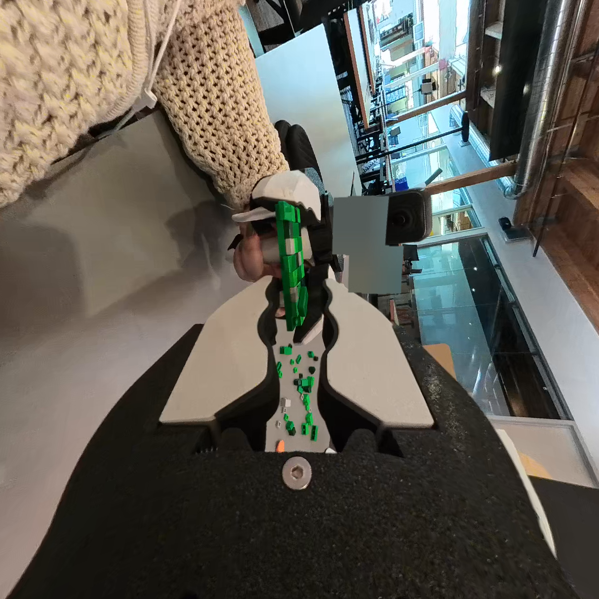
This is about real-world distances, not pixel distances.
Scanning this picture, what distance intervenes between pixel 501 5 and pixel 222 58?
694.1 centimetres

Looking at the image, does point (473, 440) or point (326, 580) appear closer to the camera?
point (326, 580)

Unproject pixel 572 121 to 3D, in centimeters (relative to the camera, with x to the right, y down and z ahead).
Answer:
(381.4, -249.2, 351.3)

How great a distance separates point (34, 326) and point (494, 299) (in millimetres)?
5419

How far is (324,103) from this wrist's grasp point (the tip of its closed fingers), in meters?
0.992

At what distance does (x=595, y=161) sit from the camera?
139.26 inches

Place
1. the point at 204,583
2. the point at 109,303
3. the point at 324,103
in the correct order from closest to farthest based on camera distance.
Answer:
1. the point at 204,583
2. the point at 109,303
3. the point at 324,103

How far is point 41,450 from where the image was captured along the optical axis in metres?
0.137

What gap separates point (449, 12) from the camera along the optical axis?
4192 mm

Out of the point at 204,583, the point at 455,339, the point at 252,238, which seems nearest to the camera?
the point at 204,583

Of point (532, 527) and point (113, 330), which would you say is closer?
point (532, 527)

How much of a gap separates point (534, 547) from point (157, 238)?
25.5 cm

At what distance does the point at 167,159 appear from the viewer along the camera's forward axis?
9.20 inches

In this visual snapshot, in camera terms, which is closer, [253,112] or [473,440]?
[473,440]

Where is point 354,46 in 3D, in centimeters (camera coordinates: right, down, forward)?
(41.2, -189.5, 188.1)

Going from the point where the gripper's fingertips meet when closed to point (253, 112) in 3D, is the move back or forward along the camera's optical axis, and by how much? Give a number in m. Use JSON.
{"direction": "forward", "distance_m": 0.098}

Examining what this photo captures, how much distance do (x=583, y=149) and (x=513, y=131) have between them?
950 millimetres

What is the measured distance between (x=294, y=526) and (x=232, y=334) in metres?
0.058

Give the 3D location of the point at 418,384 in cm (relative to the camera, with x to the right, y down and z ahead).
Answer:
(3.4, 2.4, 7.2)

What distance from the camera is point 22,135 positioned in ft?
0.296

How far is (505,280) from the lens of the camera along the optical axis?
14.480 feet

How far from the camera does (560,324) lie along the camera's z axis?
3571mm

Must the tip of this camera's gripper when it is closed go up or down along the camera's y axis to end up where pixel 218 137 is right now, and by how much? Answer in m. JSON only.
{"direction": "up", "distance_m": 0.142}

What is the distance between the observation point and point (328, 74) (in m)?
0.992

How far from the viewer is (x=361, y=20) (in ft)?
6.872

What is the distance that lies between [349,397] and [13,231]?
19.3 centimetres

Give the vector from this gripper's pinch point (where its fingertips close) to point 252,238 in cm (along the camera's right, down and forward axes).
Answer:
(-4.0, -4.2, 7.0)
